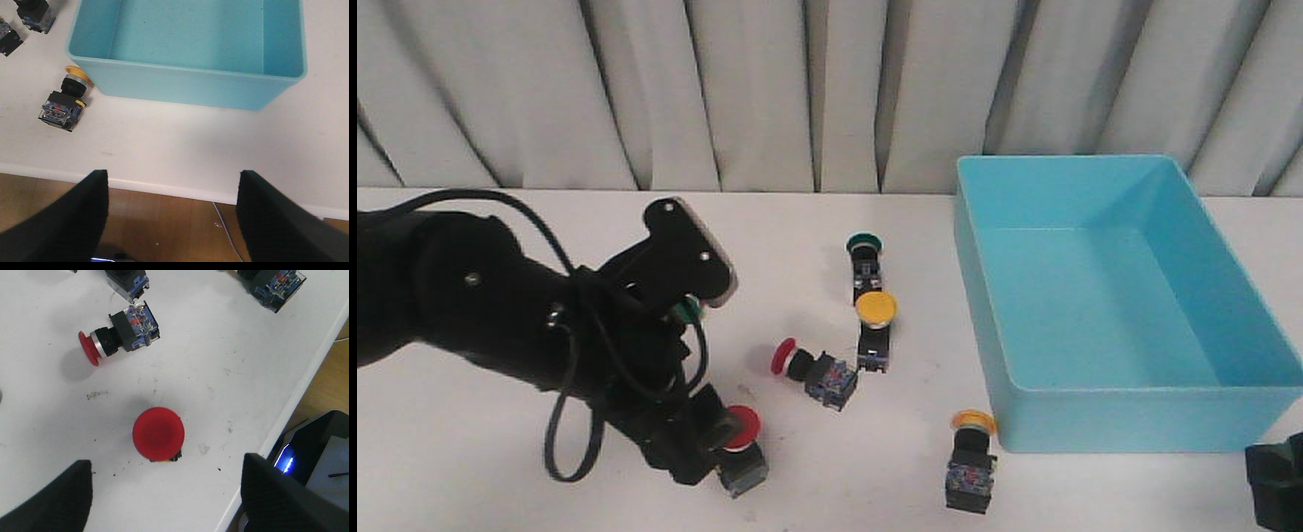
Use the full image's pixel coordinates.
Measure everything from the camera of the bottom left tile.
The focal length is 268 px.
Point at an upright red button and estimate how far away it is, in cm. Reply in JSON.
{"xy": [159, 434], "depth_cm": 19.2}
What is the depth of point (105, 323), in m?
0.319
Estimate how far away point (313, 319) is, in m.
0.302
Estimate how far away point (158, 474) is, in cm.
28.3
